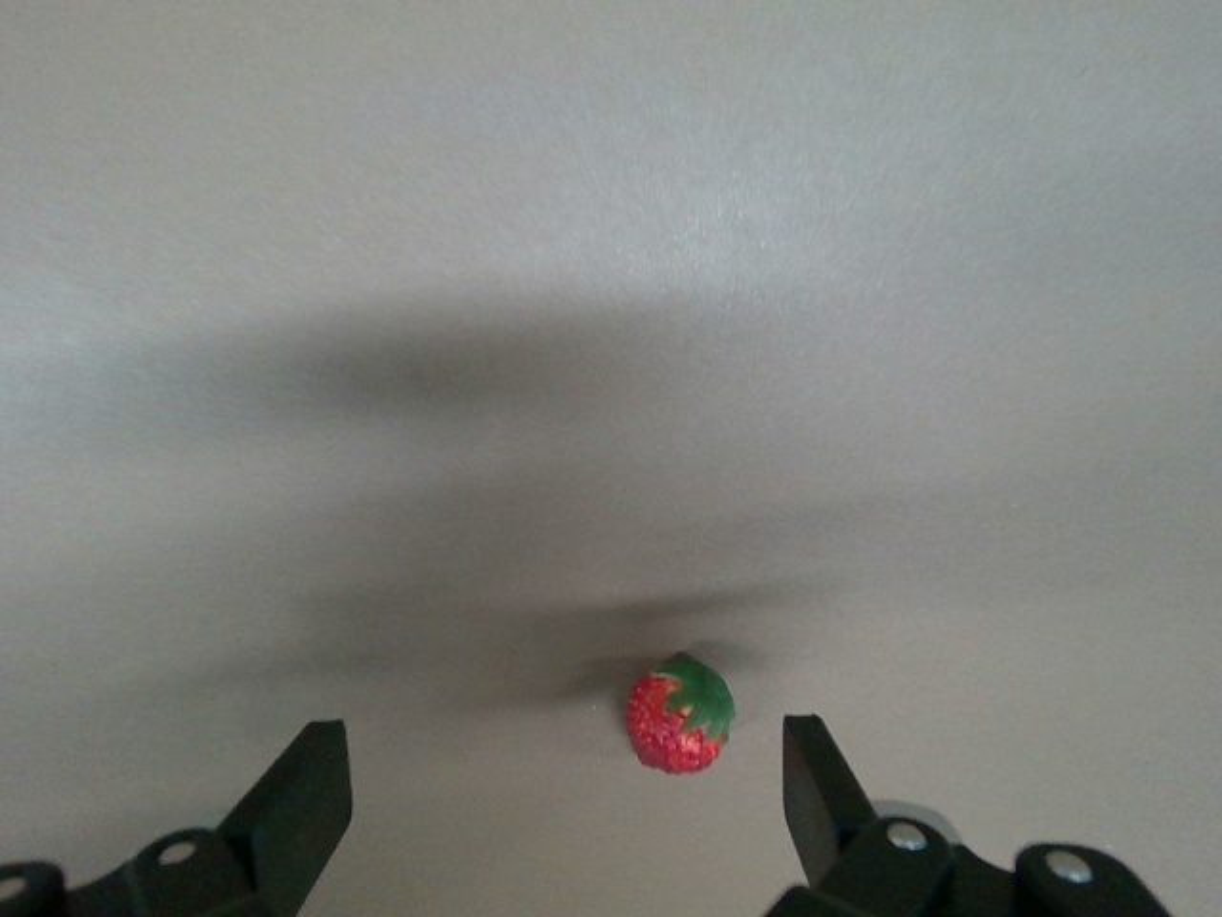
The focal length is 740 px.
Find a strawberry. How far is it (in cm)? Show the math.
Pixel: (680, 705)
Endpoints: (650, 767), (706, 667)
Apparent span = sqrt((706 - 650)^2 + (767 - 667)^2) = 115 px
Real span: about 3.3 cm
Distance from the camera = focal length * real span / apparent span = 740 * 3.3 / 115 = 21.2 cm
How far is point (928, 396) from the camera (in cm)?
21.0
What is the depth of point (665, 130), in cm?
19.2
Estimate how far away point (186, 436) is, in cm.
20.9
